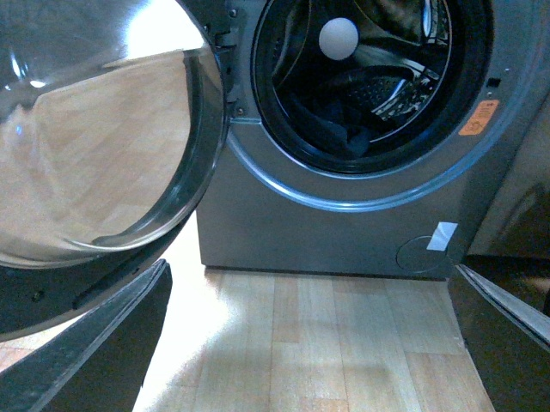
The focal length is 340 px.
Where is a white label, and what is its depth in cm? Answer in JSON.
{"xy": [442, 236], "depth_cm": 73.1}
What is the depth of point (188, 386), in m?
0.657
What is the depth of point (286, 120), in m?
0.679
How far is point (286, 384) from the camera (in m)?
0.676
